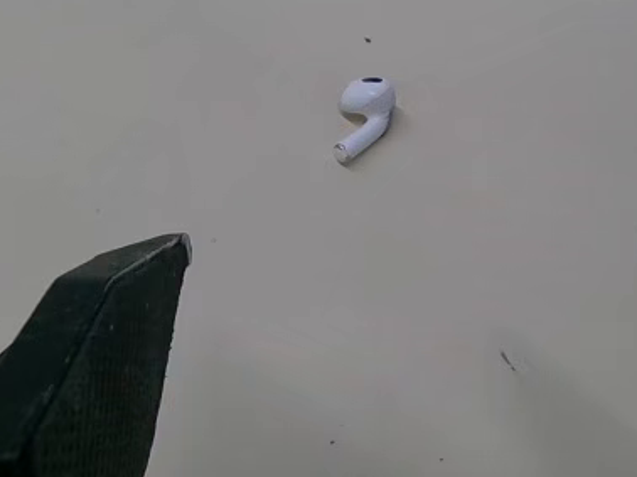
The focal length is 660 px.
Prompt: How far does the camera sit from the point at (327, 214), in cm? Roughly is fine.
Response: 20 cm

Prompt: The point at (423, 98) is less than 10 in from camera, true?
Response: Yes

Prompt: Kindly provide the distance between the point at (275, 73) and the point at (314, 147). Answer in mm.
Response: 30 mm

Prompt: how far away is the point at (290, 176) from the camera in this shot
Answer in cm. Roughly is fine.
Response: 20 cm

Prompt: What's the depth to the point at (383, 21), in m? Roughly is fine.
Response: 0.23 m

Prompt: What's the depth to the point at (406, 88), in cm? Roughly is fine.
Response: 22 cm

